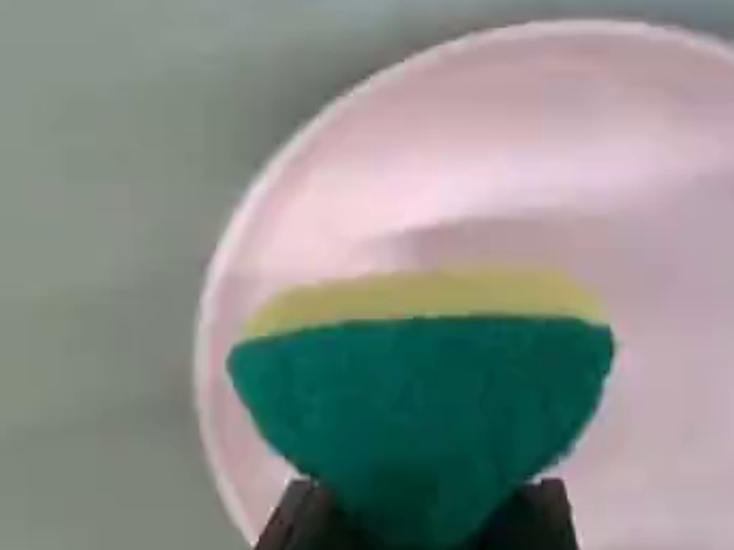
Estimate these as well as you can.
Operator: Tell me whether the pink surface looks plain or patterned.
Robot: Plain, with no pattern
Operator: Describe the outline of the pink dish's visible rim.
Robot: Curved, like part of a circle
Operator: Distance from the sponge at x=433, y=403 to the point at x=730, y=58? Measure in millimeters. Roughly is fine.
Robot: 114 mm.
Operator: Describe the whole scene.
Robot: A green and yellow sponge is in front of a pink, round dish that runs out of view on the right. The dish rests on a plain grey-green surface, and dark gripper tips show at the bottom edge. The image is rather blurry.
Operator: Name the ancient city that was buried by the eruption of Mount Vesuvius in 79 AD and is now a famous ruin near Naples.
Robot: The city is Pompeii.
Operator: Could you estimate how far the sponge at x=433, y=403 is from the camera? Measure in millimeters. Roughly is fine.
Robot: 128 mm.
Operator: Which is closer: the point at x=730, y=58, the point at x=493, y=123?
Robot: The point at x=730, y=58.
